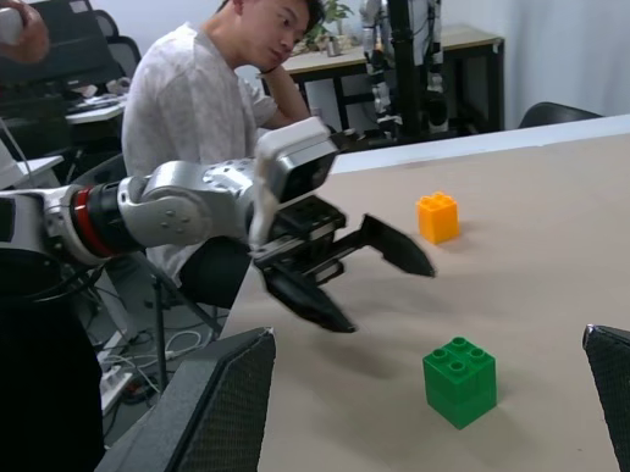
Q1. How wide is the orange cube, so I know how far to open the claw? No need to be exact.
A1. about 0.04m

